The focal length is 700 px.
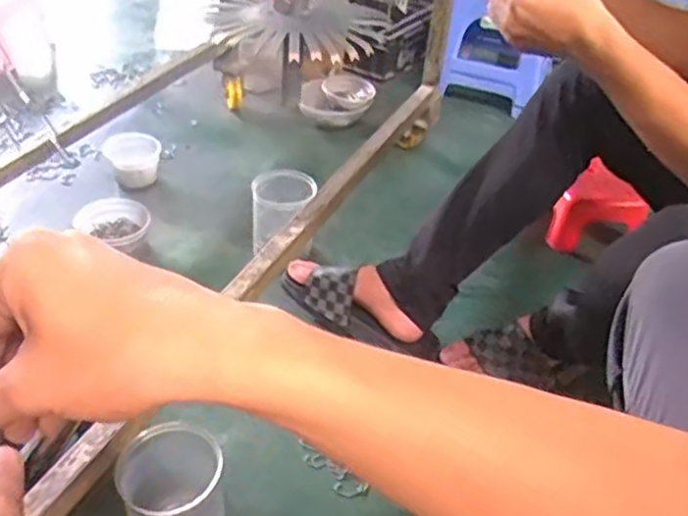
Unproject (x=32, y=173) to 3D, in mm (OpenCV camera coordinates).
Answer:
(-578, -158, 1292)

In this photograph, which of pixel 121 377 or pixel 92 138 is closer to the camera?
pixel 121 377

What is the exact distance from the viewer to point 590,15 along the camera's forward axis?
2.066 ft

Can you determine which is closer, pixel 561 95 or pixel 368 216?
pixel 561 95

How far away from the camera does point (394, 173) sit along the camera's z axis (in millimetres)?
1373

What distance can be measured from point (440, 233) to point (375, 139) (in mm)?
300

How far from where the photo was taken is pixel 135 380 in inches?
10.75

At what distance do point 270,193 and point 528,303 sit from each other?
17.87 inches

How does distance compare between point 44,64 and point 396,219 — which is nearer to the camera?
point 396,219

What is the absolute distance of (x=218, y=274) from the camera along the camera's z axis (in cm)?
115.2

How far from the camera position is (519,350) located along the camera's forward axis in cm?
95.3

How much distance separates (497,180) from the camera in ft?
3.125

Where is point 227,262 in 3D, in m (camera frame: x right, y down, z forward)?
(-0.195, 0.007, 1.164)

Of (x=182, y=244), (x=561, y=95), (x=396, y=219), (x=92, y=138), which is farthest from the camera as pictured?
(x=92, y=138)

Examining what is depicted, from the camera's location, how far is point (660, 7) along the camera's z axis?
80.1cm

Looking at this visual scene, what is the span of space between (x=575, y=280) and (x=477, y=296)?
0.215m

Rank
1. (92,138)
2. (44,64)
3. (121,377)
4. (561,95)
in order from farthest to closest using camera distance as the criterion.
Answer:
(44,64)
(92,138)
(561,95)
(121,377)

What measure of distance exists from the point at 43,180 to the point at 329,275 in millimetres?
621

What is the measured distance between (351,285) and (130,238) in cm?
37.3

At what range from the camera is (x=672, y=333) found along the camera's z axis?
44.2cm

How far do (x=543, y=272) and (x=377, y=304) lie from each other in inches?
14.55

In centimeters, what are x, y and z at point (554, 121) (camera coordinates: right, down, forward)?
(27.2, -17.8, 90.7)

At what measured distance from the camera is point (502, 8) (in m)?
0.659
